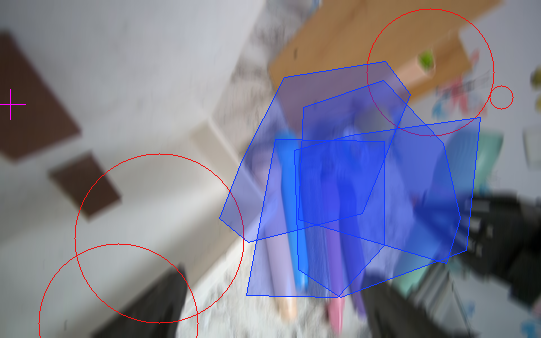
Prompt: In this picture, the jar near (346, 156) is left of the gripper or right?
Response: right

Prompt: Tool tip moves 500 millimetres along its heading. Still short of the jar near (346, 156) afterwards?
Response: No

